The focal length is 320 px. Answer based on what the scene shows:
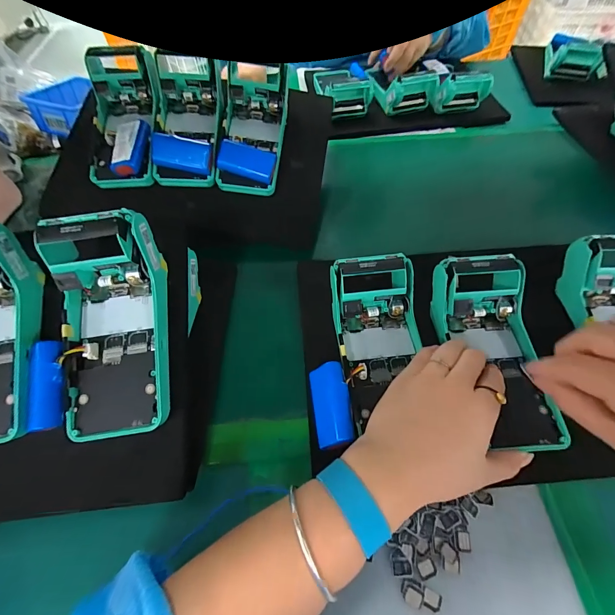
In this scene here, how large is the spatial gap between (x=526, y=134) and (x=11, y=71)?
882 mm

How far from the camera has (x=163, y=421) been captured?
25.2 cm

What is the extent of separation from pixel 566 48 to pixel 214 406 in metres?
0.846

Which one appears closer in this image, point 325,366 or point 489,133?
point 325,366

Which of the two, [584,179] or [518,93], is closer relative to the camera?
[584,179]

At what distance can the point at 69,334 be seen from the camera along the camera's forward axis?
0.262 meters

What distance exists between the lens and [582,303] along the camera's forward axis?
1.044 ft

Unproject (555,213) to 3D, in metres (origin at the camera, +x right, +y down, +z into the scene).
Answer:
(0.416, -0.158, 0.542)

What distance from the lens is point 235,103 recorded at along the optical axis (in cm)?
42.0

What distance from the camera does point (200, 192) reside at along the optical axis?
40.0 cm

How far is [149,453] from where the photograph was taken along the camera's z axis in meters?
0.282

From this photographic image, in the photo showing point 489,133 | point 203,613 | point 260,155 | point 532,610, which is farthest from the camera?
point 489,133

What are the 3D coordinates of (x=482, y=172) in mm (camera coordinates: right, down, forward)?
(319, -247, 589)

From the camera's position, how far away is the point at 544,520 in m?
0.261

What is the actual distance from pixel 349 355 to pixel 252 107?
0.342m

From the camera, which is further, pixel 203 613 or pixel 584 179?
pixel 584 179

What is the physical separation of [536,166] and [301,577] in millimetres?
657

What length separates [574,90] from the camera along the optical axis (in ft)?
1.979

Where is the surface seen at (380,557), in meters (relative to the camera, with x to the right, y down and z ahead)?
(0.056, 0.192, 0.248)

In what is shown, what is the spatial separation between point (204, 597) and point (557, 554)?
0.858 ft

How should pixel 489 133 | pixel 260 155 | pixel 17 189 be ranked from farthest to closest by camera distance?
pixel 489 133
pixel 17 189
pixel 260 155

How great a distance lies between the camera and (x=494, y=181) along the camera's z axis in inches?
23.04

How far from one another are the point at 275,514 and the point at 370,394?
0.122 meters
